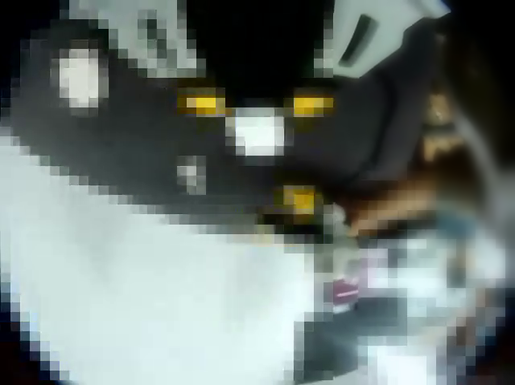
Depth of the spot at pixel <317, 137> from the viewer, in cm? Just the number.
16.2

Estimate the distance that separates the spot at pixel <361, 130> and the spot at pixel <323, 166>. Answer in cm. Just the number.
8.0

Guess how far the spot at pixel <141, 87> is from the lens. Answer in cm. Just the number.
10.0

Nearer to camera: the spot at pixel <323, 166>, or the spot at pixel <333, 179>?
spot at pixel <323, 166>

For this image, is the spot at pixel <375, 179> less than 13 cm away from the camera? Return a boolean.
false

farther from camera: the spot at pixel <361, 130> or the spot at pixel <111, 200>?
spot at pixel <111, 200>

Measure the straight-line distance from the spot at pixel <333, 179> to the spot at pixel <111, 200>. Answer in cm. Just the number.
59.6

